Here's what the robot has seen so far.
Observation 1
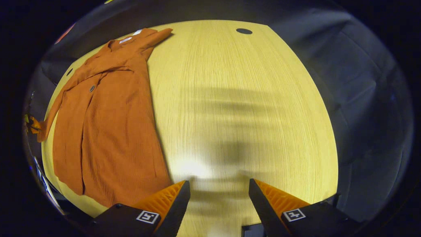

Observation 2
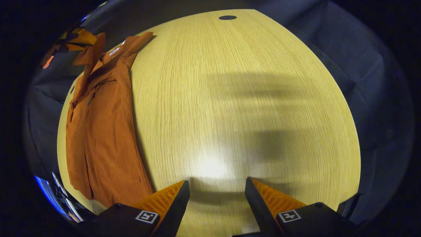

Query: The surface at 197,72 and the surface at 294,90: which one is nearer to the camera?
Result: The surface at 294,90, by the look of it.
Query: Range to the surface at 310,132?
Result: Close to 135 millimetres.
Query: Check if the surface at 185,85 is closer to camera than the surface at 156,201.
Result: No
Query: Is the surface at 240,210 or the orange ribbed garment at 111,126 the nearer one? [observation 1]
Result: The surface at 240,210 is closer to the camera.
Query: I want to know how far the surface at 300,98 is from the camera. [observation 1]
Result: Approximately 226 millimetres.
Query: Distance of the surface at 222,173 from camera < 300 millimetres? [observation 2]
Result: Yes
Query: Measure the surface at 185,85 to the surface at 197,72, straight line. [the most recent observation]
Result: ~35 millimetres
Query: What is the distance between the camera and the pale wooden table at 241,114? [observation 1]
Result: Around 210 millimetres.
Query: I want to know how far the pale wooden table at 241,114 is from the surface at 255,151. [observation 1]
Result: roughly 70 millimetres
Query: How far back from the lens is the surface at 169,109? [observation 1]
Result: About 216 millimetres.
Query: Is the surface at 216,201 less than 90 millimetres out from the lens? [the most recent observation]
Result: No
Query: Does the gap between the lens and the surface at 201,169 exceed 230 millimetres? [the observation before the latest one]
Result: No
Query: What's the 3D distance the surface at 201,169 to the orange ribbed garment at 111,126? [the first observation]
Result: They're about 181 millimetres apart.
